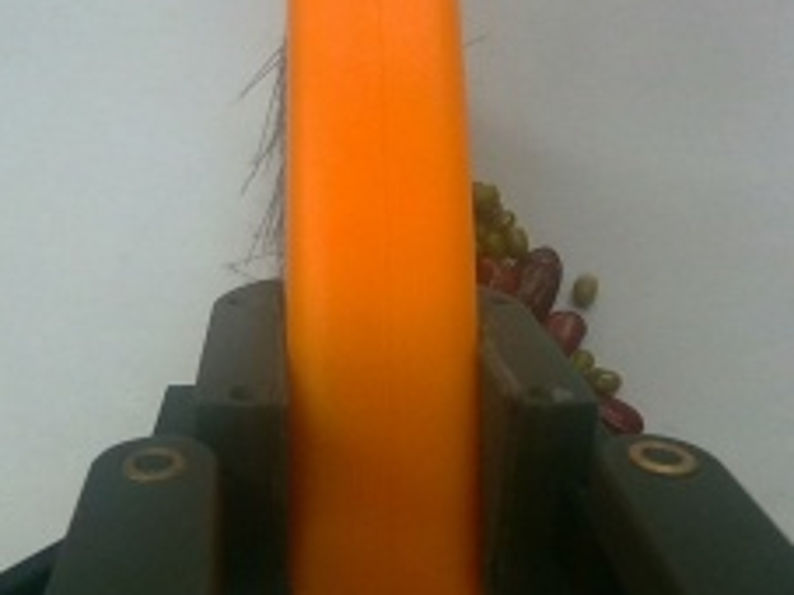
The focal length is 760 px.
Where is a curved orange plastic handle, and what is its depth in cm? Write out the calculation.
Pixel: (383, 295)
Endpoints: (288, 322), (473, 322)
Size in the image = 473 - 288 = 185 px
True size: about 2.2 cm
Depth = focal length * true size / size in the image = 760 * 2.2 / 185 = 9.0 cm
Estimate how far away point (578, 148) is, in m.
0.144
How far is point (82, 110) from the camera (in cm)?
19.6
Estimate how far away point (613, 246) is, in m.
0.137
